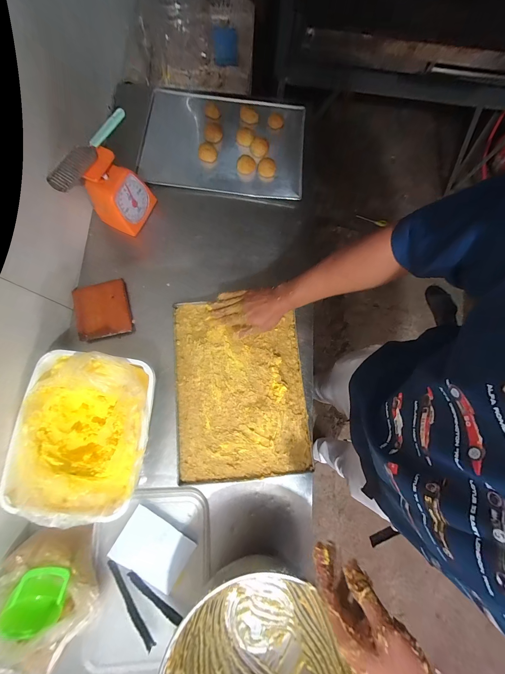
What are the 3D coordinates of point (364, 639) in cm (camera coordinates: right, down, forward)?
(12.2, 32.8, 27.8)

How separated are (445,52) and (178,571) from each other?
1482 mm

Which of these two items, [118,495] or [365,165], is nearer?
[118,495]

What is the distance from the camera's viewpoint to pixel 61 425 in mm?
535

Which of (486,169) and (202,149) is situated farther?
(486,169)

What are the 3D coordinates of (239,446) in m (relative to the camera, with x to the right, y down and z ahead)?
(-0.029, 0.244, 0.571)

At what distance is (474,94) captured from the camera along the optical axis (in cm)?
110.1

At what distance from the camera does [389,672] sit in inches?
10.16

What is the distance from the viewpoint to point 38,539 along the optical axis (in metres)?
0.495

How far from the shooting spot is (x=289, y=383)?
59.5 centimetres

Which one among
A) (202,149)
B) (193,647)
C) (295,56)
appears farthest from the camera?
(295,56)

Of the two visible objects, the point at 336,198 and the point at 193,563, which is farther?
the point at 336,198

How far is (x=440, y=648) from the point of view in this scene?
1170 mm

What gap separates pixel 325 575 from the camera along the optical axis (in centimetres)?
33.4

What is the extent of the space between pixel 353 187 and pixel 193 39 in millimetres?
1129

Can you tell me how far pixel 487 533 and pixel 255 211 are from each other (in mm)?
741

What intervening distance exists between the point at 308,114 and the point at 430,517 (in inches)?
65.72

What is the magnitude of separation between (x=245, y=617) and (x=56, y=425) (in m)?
0.554

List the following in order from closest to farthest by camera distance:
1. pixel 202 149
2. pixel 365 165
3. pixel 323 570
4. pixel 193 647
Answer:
pixel 323 570, pixel 193 647, pixel 202 149, pixel 365 165

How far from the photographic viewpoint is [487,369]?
0.218m

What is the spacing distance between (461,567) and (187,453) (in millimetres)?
481

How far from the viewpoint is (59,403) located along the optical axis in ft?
1.724

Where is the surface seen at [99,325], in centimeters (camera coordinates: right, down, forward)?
(-36.8, -2.7, 61.4)
